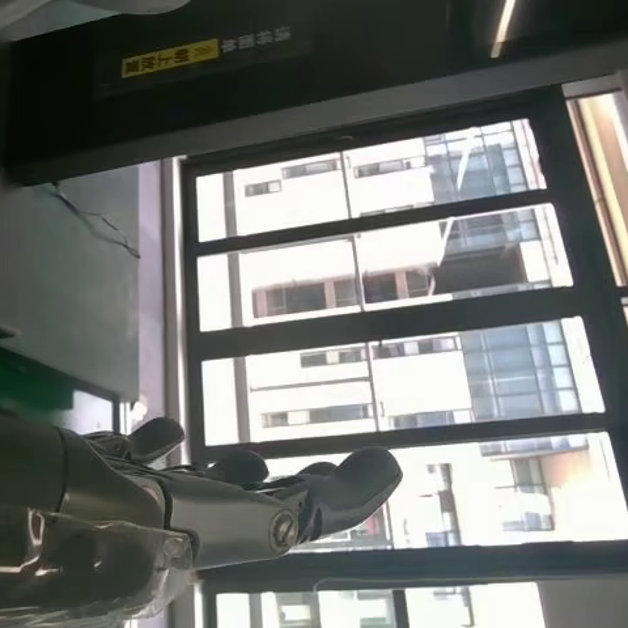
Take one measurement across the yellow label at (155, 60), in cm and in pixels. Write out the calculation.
Physical size ≈ 8.5 cm
Edge pixels: (121, 68), (219, 48)
Size in the image = √((219 - 121)² + (68 - 48)²) = 100 px
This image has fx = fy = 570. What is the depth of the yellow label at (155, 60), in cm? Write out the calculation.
Depth = focal length · physical size / size in the image = 570 · 8.5 / 100 = 48.5 cm
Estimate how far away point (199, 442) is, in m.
2.604
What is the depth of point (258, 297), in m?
2.763
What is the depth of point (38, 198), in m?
0.597
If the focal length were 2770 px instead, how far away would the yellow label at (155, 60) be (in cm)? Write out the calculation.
Depth = focal length · physical size / size in the image = 2770 · 8.5 / 100 = 235.4 cm
